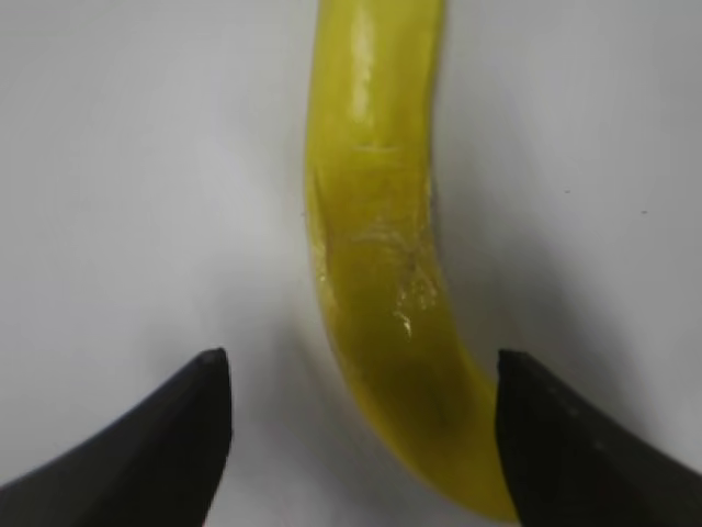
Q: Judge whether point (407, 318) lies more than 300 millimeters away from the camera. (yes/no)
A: no
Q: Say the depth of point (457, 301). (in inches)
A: 6.3 inches
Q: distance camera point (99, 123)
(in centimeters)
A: 14.7 centimeters
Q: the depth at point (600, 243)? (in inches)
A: 6.3 inches
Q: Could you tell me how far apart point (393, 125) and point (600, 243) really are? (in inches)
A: 2.8 inches
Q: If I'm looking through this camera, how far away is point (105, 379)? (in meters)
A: 0.155 meters
